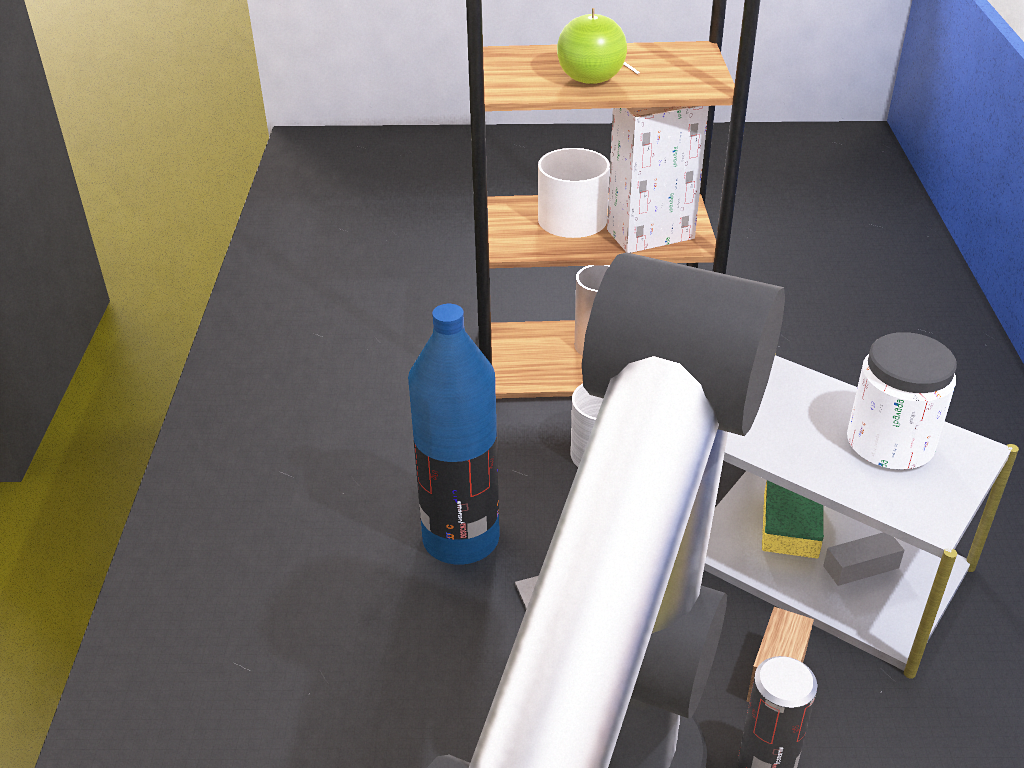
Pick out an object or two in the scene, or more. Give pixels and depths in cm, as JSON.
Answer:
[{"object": "mug", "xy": [573, 198], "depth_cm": 135.7}, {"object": "bottle", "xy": [455, 442], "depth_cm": 114.4}]

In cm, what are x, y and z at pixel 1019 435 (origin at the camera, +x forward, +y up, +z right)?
(141.4, -6.4, 63.3)

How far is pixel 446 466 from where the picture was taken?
116.6cm

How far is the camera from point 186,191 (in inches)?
128.39

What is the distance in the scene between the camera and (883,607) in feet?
3.903

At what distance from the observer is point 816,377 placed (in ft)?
4.019

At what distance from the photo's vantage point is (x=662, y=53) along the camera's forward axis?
132.3cm

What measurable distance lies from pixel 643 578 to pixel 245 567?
673 mm

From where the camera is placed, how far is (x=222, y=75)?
152.93 inches

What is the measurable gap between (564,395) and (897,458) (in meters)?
0.496

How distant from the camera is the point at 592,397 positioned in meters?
1.384

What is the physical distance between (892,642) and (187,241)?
2365 mm

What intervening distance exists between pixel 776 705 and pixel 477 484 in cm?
38.5

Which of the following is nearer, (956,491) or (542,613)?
(542,613)

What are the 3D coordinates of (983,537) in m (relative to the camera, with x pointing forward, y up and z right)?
(1.207, -0.163, 0.502)

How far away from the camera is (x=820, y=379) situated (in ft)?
4.010

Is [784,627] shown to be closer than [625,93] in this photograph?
Yes

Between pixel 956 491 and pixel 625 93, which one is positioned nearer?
pixel 956 491
